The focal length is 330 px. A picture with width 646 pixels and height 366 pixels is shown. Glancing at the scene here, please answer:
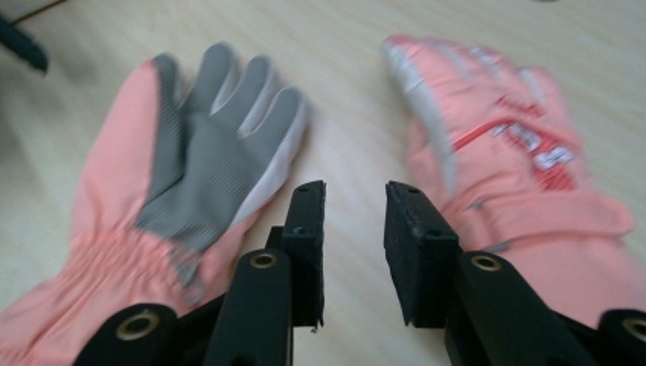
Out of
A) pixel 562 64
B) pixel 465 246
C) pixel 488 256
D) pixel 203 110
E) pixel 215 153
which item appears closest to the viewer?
pixel 488 256

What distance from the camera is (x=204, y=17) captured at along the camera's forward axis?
0.294 m

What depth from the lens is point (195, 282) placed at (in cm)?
16.3

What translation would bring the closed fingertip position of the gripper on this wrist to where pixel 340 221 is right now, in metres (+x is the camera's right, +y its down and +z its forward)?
(0.002, 0.015, 0.088)

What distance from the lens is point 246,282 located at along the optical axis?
6.3 cm

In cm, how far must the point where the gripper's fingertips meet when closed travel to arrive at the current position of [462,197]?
8.0

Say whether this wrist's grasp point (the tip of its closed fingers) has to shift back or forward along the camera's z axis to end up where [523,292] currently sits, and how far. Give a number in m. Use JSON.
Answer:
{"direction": "back", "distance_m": 0.053}

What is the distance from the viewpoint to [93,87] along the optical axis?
262mm

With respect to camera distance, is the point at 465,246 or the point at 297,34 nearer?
the point at 465,246

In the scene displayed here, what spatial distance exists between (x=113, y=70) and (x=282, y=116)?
0.548 ft

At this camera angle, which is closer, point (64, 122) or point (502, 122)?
point (502, 122)

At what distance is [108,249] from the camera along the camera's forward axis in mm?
162

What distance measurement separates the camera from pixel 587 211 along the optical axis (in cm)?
15.0

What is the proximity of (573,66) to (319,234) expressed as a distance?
10.62 inches

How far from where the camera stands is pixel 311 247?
0.242 feet

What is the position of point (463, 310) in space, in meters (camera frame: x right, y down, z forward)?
(0.029, 0.026, 0.067)

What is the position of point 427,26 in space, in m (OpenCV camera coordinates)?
(0.087, -0.130, 0.272)

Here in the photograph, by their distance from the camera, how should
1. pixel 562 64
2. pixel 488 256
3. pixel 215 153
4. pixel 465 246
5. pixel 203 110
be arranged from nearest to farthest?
pixel 488 256, pixel 465 246, pixel 215 153, pixel 203 110, pixel 562 64

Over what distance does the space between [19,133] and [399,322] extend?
295 mm

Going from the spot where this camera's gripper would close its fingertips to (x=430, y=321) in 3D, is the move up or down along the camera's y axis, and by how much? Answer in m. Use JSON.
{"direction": "down", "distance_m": 0.023}

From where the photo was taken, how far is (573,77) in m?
0.239

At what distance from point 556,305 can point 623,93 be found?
20.2cm

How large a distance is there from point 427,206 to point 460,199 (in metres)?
0.089

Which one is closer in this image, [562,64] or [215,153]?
[215,153]

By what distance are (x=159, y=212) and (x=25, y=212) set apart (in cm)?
11.7

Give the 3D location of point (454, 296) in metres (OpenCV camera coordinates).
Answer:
(0.029, 0.024, 0.071)

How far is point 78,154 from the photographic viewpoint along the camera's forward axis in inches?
9.14
